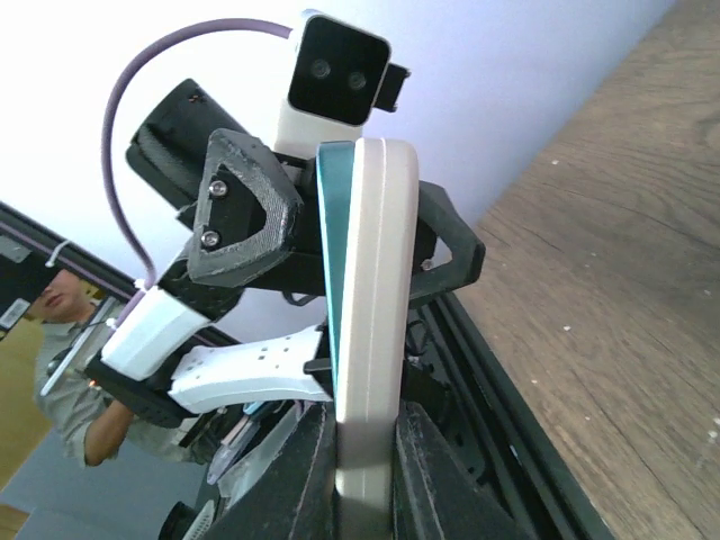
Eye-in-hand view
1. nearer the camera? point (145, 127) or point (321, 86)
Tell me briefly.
point (321, 86)
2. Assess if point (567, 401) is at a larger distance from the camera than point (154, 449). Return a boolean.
False
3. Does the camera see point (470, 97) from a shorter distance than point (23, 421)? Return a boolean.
True
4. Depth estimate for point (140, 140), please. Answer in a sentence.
I'd say 0.258 m.
